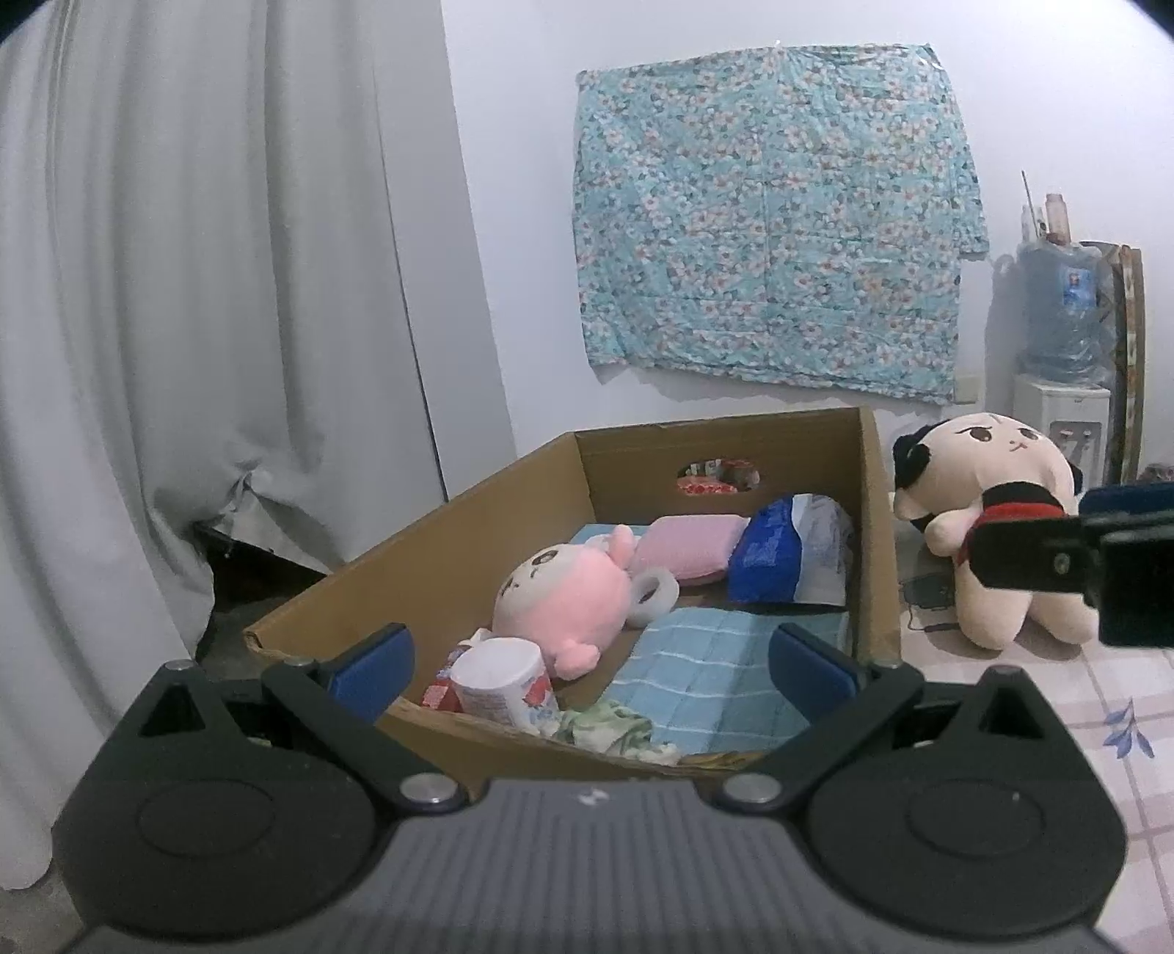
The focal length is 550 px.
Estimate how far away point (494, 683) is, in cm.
24.5
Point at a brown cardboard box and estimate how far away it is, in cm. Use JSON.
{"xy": [434, 577], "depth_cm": 33.5}
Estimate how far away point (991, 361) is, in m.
1.295
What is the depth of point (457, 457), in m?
1.754
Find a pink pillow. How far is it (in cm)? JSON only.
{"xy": [695, 548], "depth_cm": 41.5}
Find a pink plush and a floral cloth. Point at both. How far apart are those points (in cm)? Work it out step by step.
Pink plush: pixel (572, 597), depth ≈ 30.8 cm
Floral cloth: pixel (780, 213), depth ≈ 143.5 cm
Offset across the image ≈ 109.0 cm
Depth offset = 143.5 - 30.8 = 112.7 cm
Straight-line distance = sqrt(offset across the image^2 + depth offset^2) = sqrt(109.0^2 + 112.7^2) = 156.8 cm
